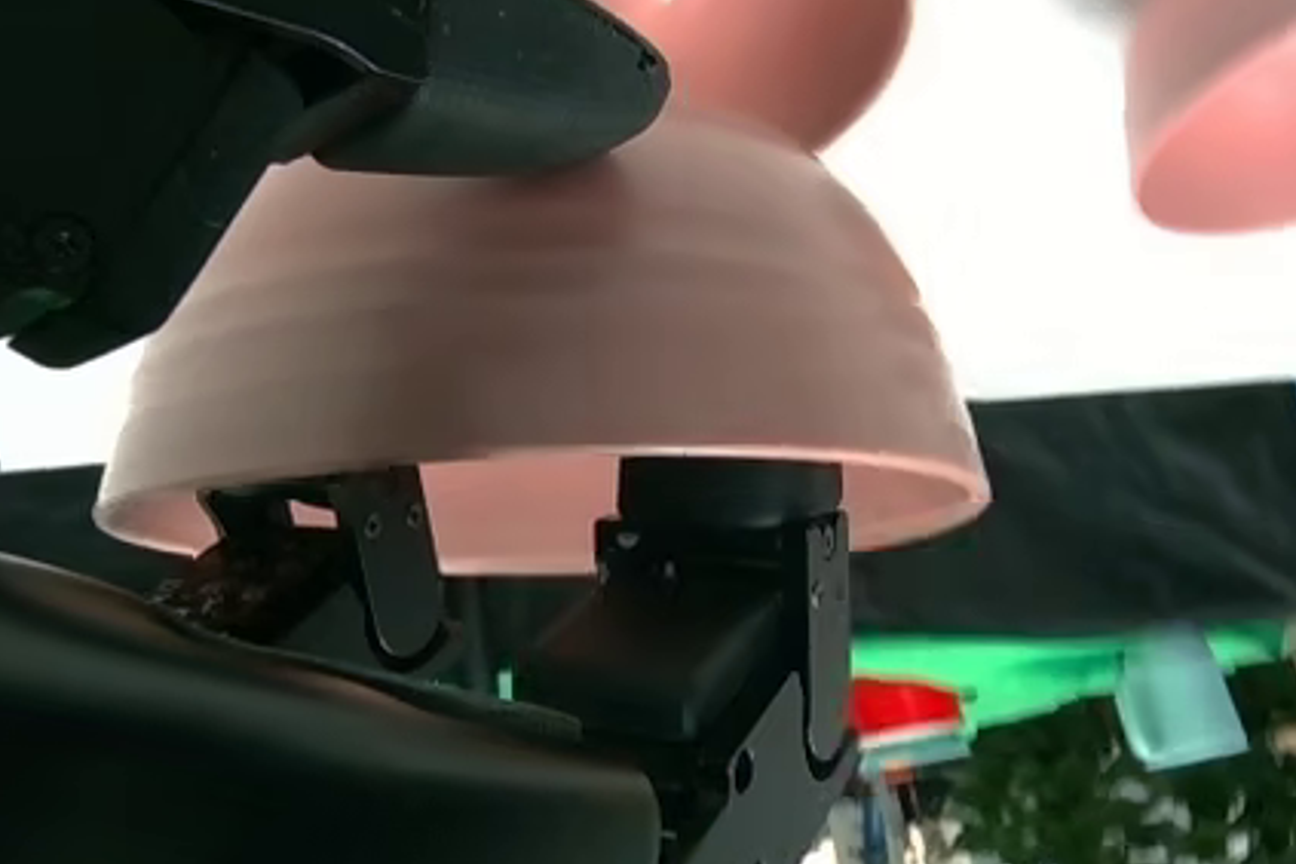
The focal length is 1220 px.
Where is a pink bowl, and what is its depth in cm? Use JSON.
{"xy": [693, 292], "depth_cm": 12.4}
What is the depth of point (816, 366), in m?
0.128
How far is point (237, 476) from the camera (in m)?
0.123
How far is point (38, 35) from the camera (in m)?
0.077
